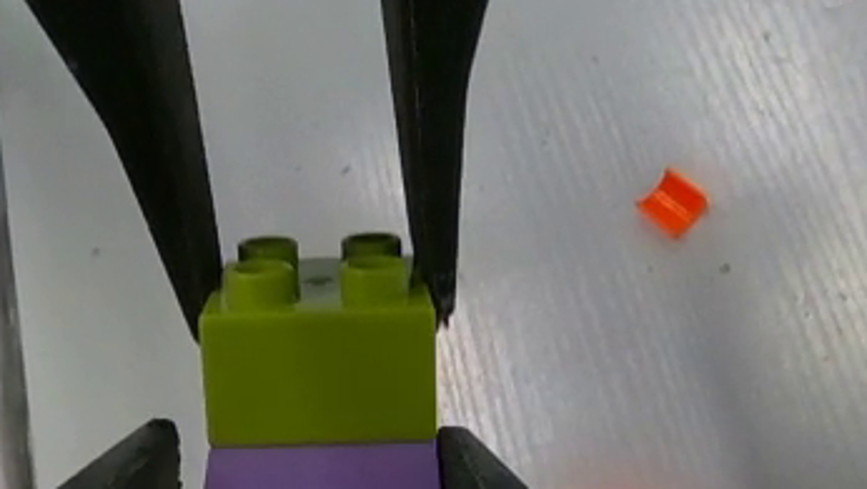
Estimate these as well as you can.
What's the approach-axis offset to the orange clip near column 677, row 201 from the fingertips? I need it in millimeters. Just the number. 153
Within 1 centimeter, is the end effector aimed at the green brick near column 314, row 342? nope
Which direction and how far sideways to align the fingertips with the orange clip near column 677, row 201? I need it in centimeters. right: 11.3
